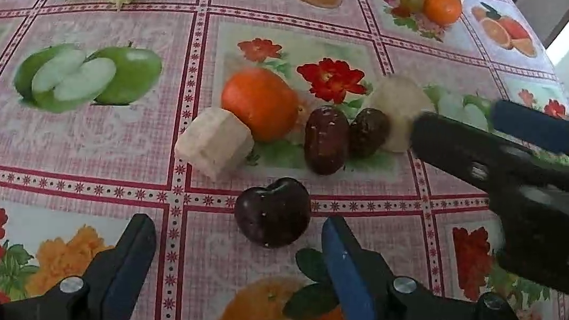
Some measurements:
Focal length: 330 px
Q1. Is the dark heart-shaped plum's width under 1.2 centimeters? Answer yes or no.
A1. no

Q2. Please tell me the depth of the dark heart-shaped plum as seen from the camera.
A2. about 11 centimeters

Q3. Of the pale round fruit and the small orange, which has the smaller depth?
A3. the pale round fruit

